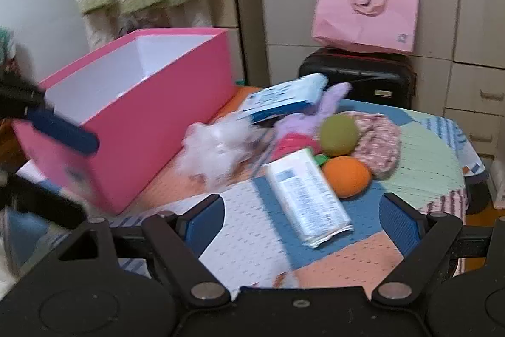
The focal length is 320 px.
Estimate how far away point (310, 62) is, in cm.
98.4
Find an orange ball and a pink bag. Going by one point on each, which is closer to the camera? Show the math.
Orange ball: at (347, 175), depth ≈ 28.8 cm
Pink bag: at (366, 9), depth ≈ 90.3 cm
Compare the depths: 28.8 < 90.3
Closer: orange ball
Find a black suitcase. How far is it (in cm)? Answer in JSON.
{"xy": [385, 80], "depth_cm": 89.4}
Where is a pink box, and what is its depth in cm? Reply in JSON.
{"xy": [142, 87], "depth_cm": 29.9}
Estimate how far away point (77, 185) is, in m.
0.280
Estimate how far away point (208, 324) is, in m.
0.046
